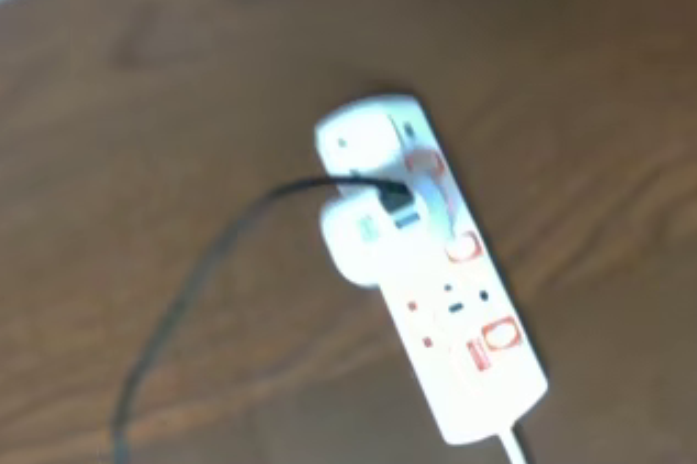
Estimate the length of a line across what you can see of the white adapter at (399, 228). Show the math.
True span ~ 21.0 cm
Edges: (342, 109), (496, 433)
Span in pixels = sqrt((496 - 342)**2 + (433 - 109)**2) = 359 px
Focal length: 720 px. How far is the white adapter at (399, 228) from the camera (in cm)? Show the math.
Distance = focal length * true span / span in pixels = 720 * 21.0 / 359 = 42.1 cm
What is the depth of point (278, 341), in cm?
44.3
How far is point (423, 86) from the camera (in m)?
0.457
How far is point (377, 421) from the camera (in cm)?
42.5
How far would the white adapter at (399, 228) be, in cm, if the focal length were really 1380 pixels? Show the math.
Distance = focal length * true span / span in pixels = 1380 * 21.0 / 359 = 80.7 cm
